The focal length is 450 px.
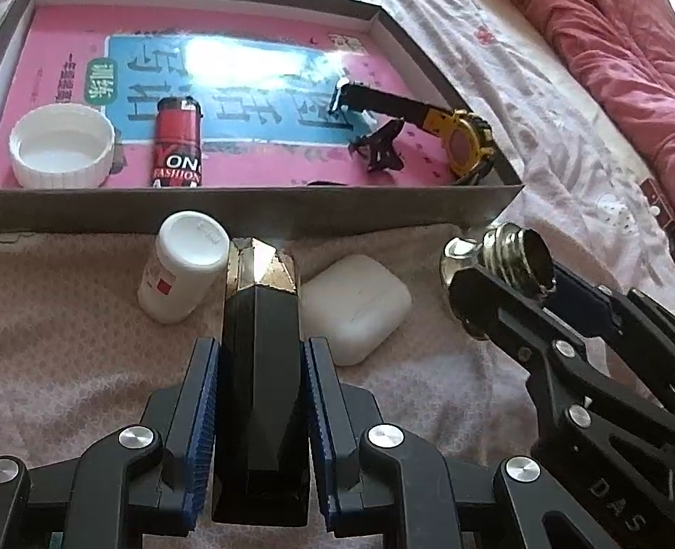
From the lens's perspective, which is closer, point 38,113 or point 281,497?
point 281,497

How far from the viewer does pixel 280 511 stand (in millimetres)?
95

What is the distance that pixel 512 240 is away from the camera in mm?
155

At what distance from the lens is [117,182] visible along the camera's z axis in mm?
187

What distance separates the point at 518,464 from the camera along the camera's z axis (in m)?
0.077

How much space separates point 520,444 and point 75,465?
0.693 ft

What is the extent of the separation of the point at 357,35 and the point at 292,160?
7.89 inches

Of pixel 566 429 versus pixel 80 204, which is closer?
pixel 566 429

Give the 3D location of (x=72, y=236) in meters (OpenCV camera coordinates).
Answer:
(-0.105, -0.014, 0.156)

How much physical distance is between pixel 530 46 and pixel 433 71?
1.612ft

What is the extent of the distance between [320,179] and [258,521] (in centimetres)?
18.2

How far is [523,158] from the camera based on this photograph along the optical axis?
0.374m

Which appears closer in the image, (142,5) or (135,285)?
(135,285)

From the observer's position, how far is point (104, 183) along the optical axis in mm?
184

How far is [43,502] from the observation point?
0.059m

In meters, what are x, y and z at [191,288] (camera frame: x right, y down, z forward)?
(-0.052, 0.006, 0.155)

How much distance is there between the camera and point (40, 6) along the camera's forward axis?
9.11 inches
